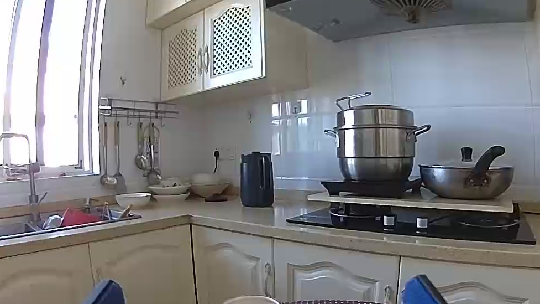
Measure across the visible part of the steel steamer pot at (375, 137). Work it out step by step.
Actual span: about 26.2 cm
Edges: (354, 180), (387, 105)
Span in pixels = sqrt((387 - 354)^2 + (180 - 105)^2) = 82 px
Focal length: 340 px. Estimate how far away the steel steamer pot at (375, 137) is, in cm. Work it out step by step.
Depth = focal length * actual span / span in pixels = 340 * 26.2 / 82 = 108.6 cm
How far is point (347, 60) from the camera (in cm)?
141.3
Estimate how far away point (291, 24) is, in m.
1.429
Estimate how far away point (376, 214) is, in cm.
106.5
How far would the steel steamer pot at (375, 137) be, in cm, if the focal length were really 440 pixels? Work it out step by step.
Depth = focal length * actual span / span in pixels = 440 * 26.2 / 82 = 140.6 cm
